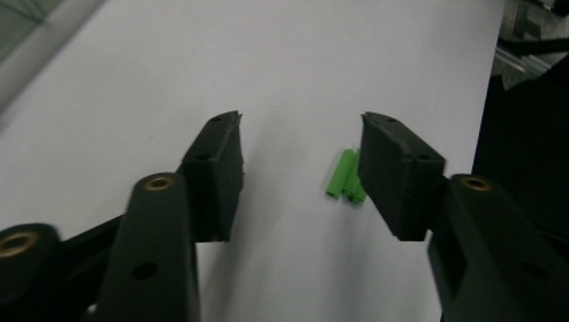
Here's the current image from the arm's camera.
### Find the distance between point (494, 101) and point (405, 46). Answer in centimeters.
About 7.4 centimeters.

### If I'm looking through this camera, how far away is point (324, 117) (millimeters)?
About 151 millimeters.

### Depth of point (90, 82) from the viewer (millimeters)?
About 131 millimeters.

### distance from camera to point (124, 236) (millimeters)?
About 60 millimeters.

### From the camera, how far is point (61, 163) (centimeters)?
About 12.0 centimeters.

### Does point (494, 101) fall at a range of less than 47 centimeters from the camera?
Yes.

